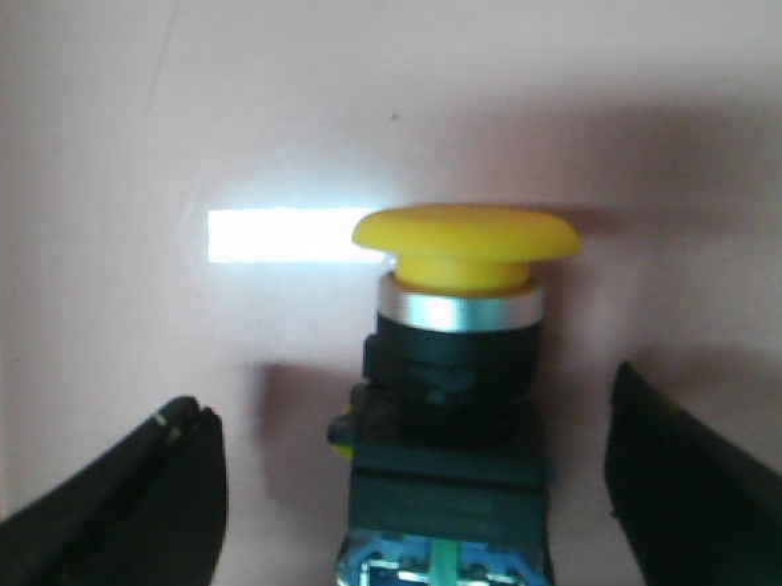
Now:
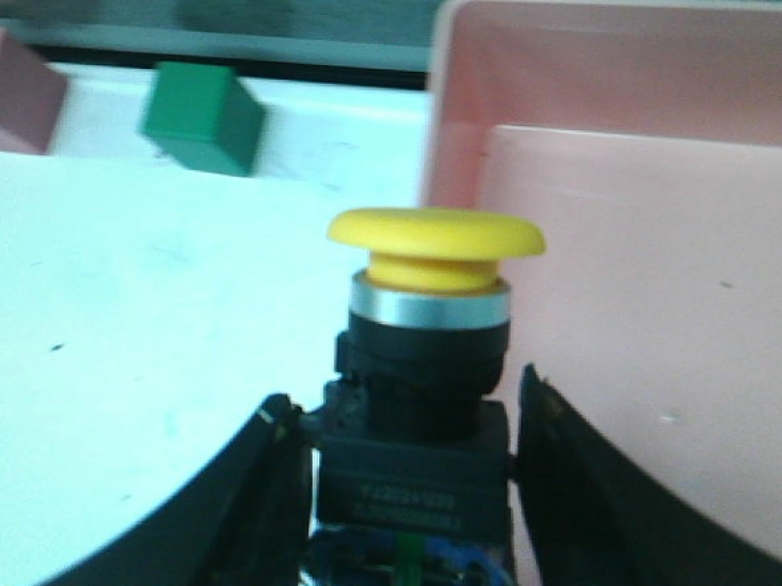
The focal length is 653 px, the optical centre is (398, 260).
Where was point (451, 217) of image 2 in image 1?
moved
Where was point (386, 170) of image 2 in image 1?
out of view
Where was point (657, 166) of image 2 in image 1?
out of view
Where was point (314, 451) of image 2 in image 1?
on the gripper
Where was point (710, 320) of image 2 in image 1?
[517, 69]
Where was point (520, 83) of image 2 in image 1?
out of view
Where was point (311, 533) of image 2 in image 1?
on the gripper
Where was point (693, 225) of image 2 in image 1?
out of view
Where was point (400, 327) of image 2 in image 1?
moved
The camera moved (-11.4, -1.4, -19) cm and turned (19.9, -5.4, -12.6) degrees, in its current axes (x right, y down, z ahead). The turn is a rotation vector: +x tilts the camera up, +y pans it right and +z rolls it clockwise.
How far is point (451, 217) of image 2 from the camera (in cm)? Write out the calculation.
In image 1: it moved, so can't triangulate
Depth ≈ 9.9 cm
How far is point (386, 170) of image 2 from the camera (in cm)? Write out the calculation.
In image 1: out of view, so can't triangulate
Depth ≈ 38.9 cm
